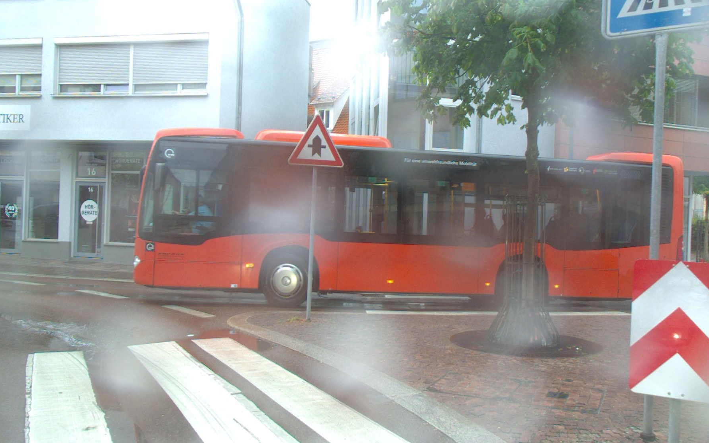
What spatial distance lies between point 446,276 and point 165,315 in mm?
5028

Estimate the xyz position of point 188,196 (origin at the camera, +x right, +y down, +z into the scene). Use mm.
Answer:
(-2884, -405, 11204)

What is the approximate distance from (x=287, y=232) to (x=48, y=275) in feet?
25.3

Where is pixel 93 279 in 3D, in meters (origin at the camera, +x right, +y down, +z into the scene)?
(-6.26, 1.32, 15.44)

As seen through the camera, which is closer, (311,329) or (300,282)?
(311,329)

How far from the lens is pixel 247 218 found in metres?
11.3

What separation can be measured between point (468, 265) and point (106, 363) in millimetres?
7047

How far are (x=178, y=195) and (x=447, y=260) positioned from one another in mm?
4961

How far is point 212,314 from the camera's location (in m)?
10.4

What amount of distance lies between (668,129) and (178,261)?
15.6 m

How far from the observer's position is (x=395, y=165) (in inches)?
379

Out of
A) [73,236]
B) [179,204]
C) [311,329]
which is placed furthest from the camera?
[73,236]

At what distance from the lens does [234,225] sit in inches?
442

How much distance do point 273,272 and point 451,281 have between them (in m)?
3.32

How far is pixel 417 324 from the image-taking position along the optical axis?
945cm

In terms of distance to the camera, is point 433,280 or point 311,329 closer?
point 311,329

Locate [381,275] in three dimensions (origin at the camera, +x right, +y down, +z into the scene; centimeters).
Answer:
(50, 93, 1168)

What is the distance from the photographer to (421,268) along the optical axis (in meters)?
11.8

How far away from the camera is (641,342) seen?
3736 mm

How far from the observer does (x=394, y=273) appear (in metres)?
11.8

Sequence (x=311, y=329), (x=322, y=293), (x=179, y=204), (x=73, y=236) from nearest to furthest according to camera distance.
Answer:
(x=311, y=329) → (x=322, y=293) → (x=179, y=204) → (x=73, y=236)

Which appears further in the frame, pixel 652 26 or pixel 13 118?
pixel 13 118

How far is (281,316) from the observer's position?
10.0 metres
